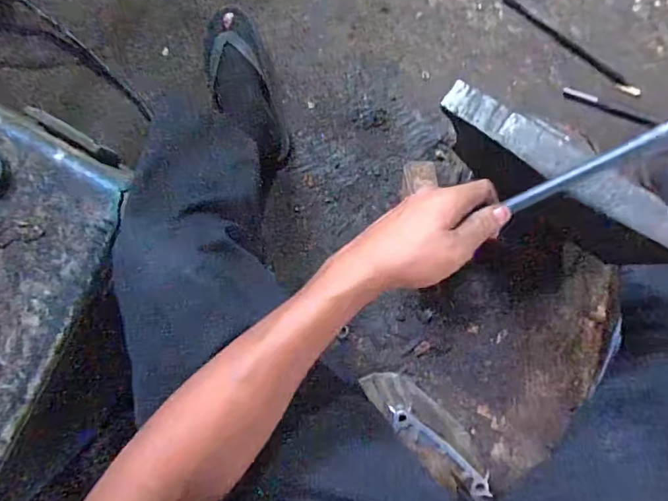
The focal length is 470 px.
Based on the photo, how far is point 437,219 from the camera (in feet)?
1.187

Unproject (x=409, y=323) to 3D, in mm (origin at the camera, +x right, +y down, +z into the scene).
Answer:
(136, 132, 858)

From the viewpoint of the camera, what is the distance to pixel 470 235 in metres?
0.370

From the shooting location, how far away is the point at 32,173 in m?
0.461

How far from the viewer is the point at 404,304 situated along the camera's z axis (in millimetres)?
857

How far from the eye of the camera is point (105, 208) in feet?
1.520

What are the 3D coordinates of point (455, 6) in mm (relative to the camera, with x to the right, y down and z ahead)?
(215, -435, 853)

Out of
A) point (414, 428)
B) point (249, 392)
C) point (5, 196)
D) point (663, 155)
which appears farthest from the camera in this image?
point (663, 155)

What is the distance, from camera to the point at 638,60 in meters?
0.860

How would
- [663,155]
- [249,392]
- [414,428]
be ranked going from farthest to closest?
[663,155] → [414,428] → [249,392]

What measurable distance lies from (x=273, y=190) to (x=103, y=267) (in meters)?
0.375

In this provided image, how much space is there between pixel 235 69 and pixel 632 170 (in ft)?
2.274

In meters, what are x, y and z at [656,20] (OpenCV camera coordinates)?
(0.575, -0.412, 0.871)

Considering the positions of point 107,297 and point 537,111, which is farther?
point 537,111

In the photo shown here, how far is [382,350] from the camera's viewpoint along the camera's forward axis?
85.0 centimetres

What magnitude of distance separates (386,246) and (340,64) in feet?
1.907

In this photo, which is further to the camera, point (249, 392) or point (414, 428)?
point (414, 428)

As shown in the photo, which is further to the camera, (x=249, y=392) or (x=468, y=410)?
(x=468, y=410)

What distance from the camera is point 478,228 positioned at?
374mm

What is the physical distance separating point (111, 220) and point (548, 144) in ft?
1.508

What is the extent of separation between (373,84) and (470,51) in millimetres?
184

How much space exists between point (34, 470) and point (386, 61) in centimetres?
78.7

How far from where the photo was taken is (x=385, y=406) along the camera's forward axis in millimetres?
709
